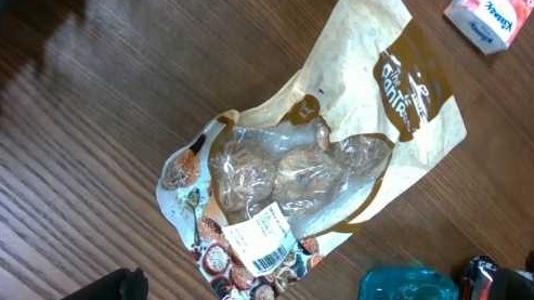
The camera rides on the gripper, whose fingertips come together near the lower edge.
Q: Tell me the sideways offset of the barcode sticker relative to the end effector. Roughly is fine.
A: 3 cm to the left
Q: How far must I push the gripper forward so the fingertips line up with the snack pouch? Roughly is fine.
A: Approximately 12 cm
